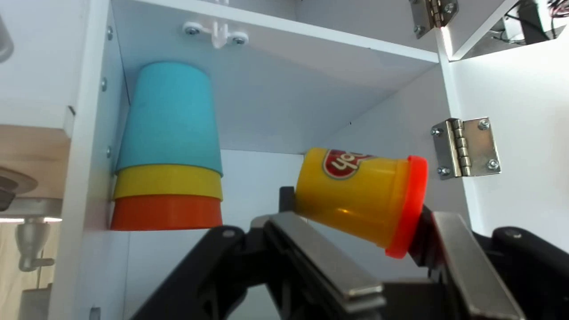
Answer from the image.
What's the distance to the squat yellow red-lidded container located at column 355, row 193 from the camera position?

~14.4cm.

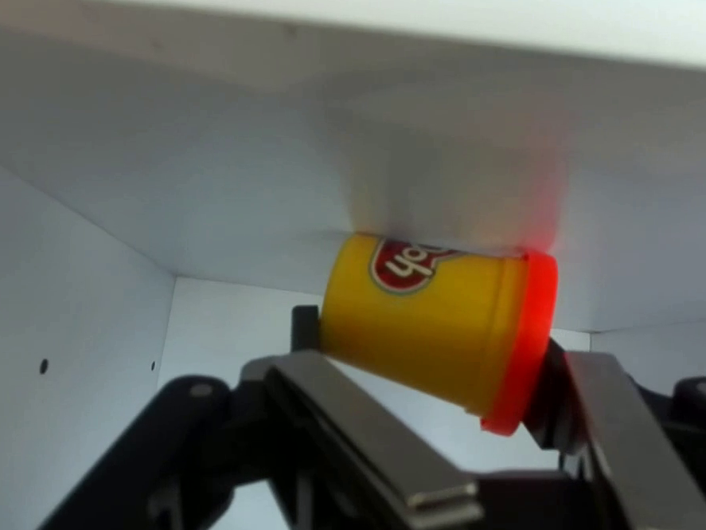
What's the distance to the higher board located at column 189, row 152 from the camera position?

~12.0cm.

